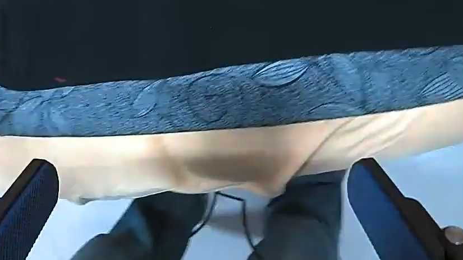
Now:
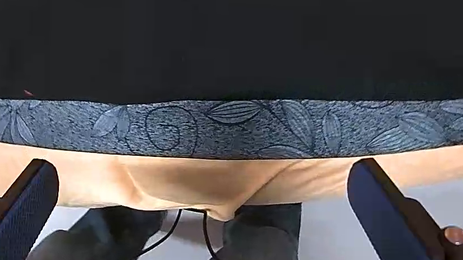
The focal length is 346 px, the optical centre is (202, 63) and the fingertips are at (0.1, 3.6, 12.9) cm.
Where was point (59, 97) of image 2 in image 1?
[94, 80]
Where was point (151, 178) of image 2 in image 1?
[196, 155]
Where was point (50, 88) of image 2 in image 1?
[82, 71]
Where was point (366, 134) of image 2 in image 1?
[416, 84]
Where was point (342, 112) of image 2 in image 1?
[390, 63]
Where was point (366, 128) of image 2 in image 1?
[416, 77]
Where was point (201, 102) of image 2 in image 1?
[244, 67]
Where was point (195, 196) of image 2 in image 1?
[244, 171]
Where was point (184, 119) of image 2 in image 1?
[229, 87]
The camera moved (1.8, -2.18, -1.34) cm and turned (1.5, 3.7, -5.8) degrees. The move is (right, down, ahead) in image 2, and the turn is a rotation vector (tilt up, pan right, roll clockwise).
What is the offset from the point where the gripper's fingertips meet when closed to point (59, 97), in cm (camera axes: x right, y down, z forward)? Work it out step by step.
Same point in image 1: (94, 80)
Lens distortion: too large to triangulate
Estimated depth ≈ 33.7 cm
Right of the camera ≈ -14.9 cm
Down from the camera ≈ 3.5 cm
Offset = (right, down, depth) − fingertips = (-14.9, 3.5, 33.7) − (0.1, 3.6, 12.9) = (-15.0, -0.1, 20.8) cm
Would the fingertips close on that exact spot? no
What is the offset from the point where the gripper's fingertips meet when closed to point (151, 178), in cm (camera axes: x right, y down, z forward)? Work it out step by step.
Same point in image 1: (196, 155)
Lens distortion: too large to triangulate
Estimated depth ≈ 36.4 cm
Right of the camera ≈ -5.7 cm
Down from the camera ≈ 12.7 cm
Offset = (right, down, depth) − fingertips = (-5.7, 12.7, 36.4) − (0.1, 3.6, 12.9) = (-5.8, 9.1, 23.5) cm
Would the fingertips close on that exact spot? no
